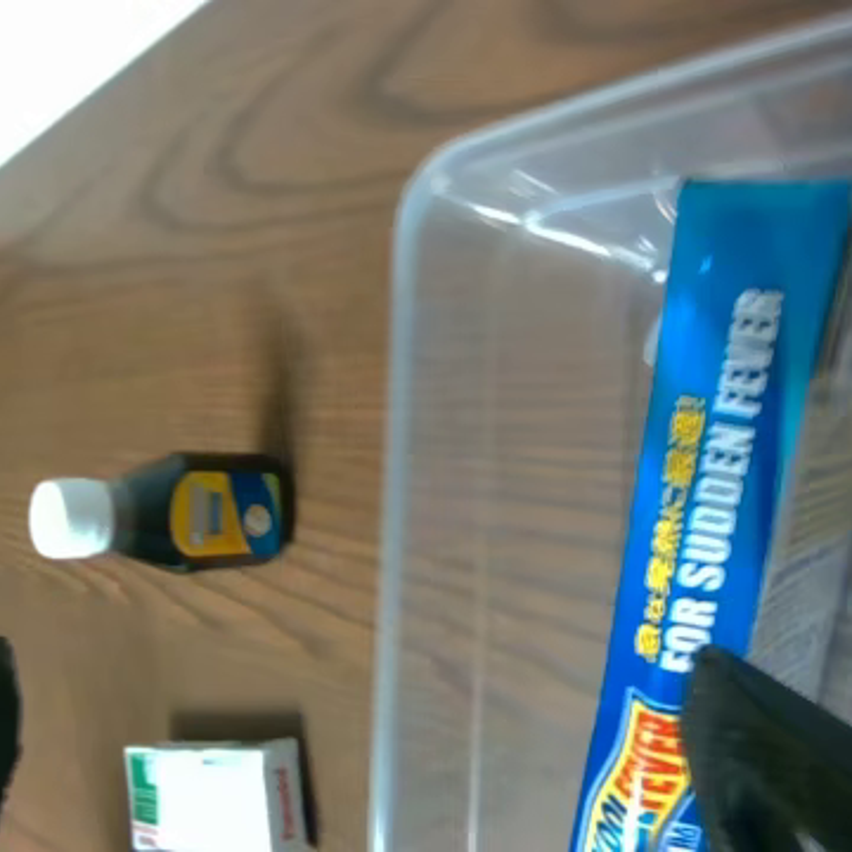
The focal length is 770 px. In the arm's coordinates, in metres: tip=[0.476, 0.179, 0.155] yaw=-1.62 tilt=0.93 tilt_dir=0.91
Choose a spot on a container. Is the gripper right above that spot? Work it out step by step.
Container: pixel (526, 507)
Spot straight below the gripper: (633, 623)
Offset right in the picture ≈ -0.085 m
Offset up in the picture ≈ 0.014 m
Picture right, in the arm's axes = (cos(yaw), sin(yaw)) = (cos(-1.62), sin(-1.62)) = (-0.049, -0.999)
Picture up, in the arm's axes = (-sin(yaw), cos(yaw)) = (0.999, -0.049)
Move = offset right * picture right + offset up * picture up = -0.085 * (-0.049, -0.999) + 0.014 * (0.999, -0.049) = (0.018, 0.084) m
Target = tip + move = (0.476, 0.179) + (0.018, 0.084) = (0.494, 0.263) m
Length of the move = sqrt(0.018^2 + 0.084^2) = 0.086 m
Lined up (within 0.02 m)? 0.086 >= 0.02, so no
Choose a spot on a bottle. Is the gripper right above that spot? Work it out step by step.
Bottle: pixel (195, 512)
Spot straight below the gripper: (633, 623)
Offset right in the picture ≈ -0.210 m
Offset up in the picture ≈ 0.009 m
Picture right, in the arm's axes = (cos(yaw), sin(yaw)) = (cos(-1.62), sin(-1.62)) = (-0.049, -0.999)
Picture up, in the arm's axes = (-sin(yaw), cos(yaw)) = (0.999, -0.049)
Move = offset right * picture right + offset up * picture up = -0.210 * (-0.049, -0.999) + 0.009 * (0.999, -0.049) = (0.019, 0.209) m
Target = tip + move = (0.476, 0.179) + (0.019, 0.209) = (0.495, 0.388) m
Length of the move = sqrt(0.019^2 + 0.209^2) = 0.210 m
Lined up (within 0.02 m)? 0.210 >= 0.02, so no
